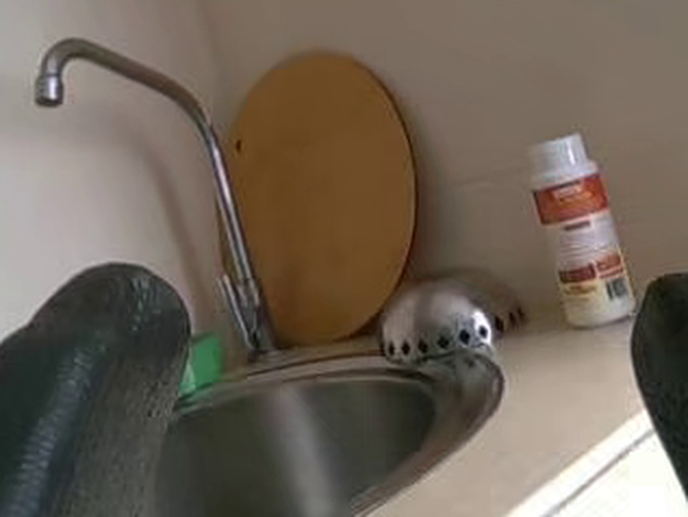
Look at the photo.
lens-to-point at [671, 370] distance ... 3.7 inches
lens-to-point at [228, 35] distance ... 38.0 inches
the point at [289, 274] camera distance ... 35.8 inches
